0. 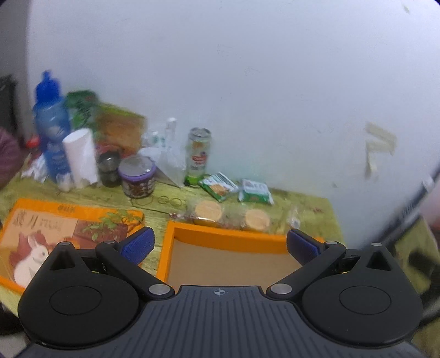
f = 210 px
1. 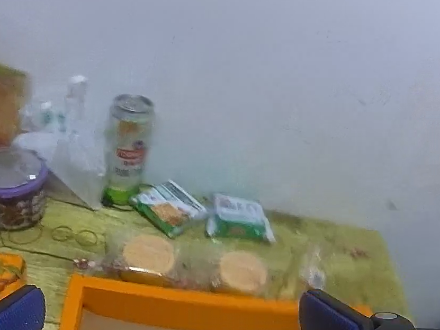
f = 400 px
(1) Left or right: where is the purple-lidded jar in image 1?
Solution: Left
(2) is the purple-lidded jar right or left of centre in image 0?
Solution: Left
